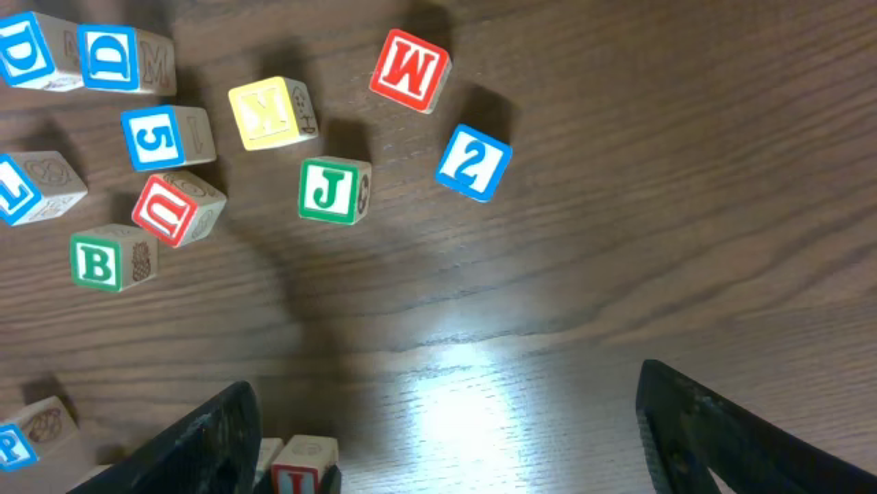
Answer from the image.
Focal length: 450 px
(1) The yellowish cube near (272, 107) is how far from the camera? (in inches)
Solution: 9 inches
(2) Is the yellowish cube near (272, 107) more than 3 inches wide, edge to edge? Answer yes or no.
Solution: No
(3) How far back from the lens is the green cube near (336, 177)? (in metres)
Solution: 0.22 metres
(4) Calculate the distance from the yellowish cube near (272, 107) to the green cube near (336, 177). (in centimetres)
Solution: 5 centimetres
